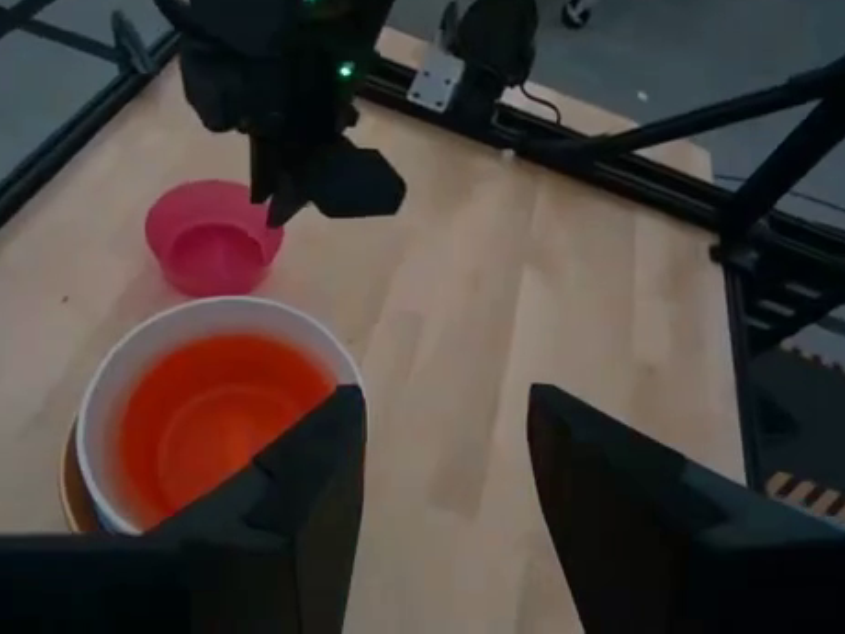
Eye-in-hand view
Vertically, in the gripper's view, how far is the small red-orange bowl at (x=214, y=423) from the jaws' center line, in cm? Down by 13.4cm
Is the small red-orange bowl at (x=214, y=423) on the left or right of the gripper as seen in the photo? Left
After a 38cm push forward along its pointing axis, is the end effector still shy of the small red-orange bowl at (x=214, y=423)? No
